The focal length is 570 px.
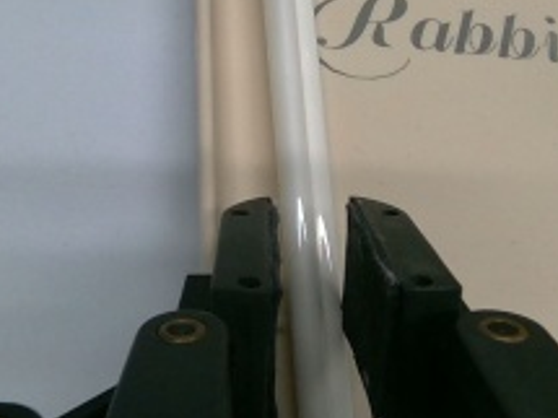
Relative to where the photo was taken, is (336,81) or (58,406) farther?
(336,81)

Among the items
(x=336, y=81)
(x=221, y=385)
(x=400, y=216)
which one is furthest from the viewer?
(x=336, y=81)

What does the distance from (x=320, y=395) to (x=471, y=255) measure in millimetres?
55

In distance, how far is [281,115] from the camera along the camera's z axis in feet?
0.392

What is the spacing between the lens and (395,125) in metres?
0.141

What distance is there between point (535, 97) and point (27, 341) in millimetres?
139

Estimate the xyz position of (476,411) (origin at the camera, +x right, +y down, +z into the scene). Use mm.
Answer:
(23, 23, 63)

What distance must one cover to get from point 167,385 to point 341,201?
66 millimetres

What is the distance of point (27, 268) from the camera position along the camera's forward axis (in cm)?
10.9

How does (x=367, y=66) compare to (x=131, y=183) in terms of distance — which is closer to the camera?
(x=131, y=183)

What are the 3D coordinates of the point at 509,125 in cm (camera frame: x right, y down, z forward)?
(6.0, -2.1, 14.9)

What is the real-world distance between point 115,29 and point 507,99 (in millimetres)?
103

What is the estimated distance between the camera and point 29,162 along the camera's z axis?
0.393 ft

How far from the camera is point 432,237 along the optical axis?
12.9 cm

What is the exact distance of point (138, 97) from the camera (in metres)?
0.133

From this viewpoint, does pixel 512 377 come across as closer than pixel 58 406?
Yes

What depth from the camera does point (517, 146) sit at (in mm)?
146

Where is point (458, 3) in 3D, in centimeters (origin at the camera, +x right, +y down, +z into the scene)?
(5.1, -5.8, 16.5)

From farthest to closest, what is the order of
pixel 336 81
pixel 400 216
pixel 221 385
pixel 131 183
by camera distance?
pixel 336 81 > pixel 131 183 > pixel 400 216 > pixel 221 385

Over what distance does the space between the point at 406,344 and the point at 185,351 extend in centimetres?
3.0

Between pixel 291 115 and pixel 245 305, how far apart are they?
5.5 cm

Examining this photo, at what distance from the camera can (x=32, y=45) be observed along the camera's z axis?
0.134m

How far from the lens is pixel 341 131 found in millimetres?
137
